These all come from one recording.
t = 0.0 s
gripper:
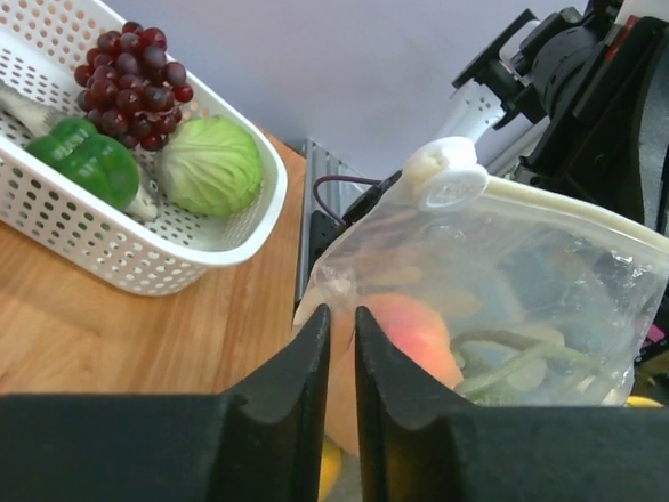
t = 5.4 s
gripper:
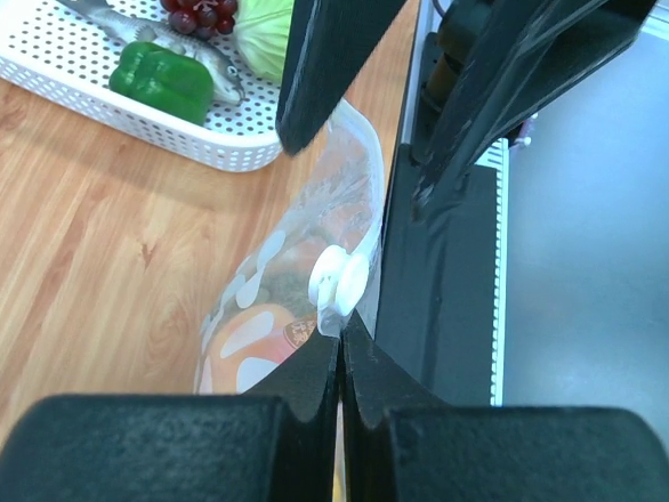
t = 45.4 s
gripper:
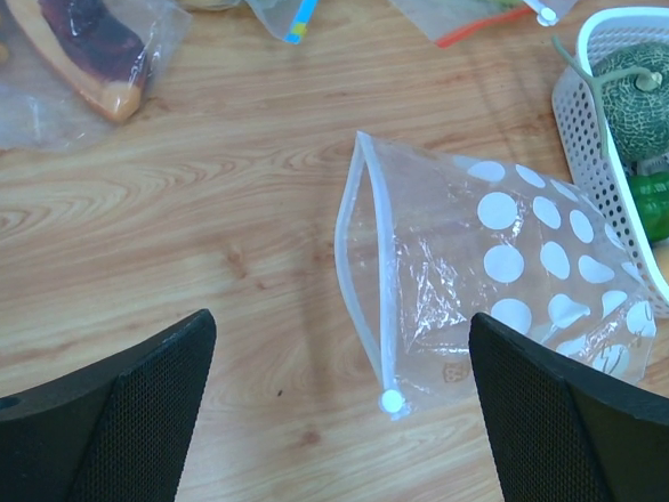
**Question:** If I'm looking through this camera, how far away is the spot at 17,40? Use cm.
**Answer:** 41.4 centimeters.

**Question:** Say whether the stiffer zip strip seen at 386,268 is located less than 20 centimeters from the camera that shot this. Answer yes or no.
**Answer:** No.

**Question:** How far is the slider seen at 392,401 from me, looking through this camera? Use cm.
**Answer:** 30.5 centimeters.

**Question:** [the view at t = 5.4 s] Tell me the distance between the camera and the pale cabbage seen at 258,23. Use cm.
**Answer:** 41.3 centimeters.

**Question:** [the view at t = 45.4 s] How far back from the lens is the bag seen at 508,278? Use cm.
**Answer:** 32.3 centimeters.

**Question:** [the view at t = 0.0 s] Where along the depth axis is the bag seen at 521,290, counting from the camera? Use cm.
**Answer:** 14.4 centimeters.

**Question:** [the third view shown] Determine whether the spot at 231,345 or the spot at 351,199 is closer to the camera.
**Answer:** The spot at 231,345.

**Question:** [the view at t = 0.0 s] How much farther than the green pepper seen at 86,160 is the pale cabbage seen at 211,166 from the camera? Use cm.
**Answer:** 11.8 centimeters.

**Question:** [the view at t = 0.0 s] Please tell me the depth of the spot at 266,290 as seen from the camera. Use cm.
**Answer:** 46.5 centimeters.

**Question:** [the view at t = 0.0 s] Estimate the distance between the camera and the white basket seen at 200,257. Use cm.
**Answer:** 30.4 centimeters.

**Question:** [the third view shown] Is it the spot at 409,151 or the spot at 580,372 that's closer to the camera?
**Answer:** The spot at 580,372.

